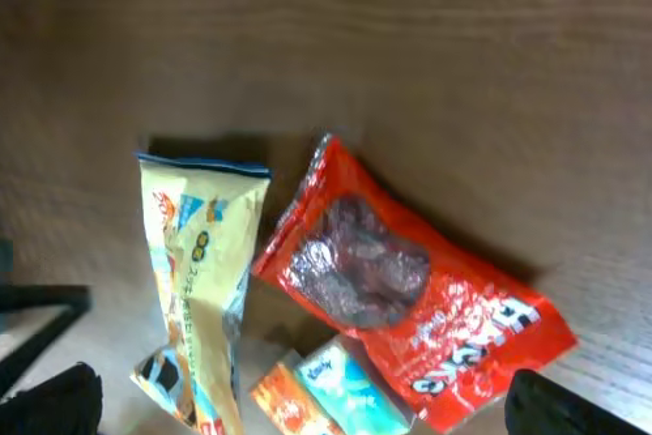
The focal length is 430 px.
Looking at this photo's reflection in a mirror, which side of the picture is the cream snack packet at pixel [203, 193] on, left or right?
right

Would swinging the camera left bring the cream snack packet at pixel [203, 193] closer to the middle of the image?
yes

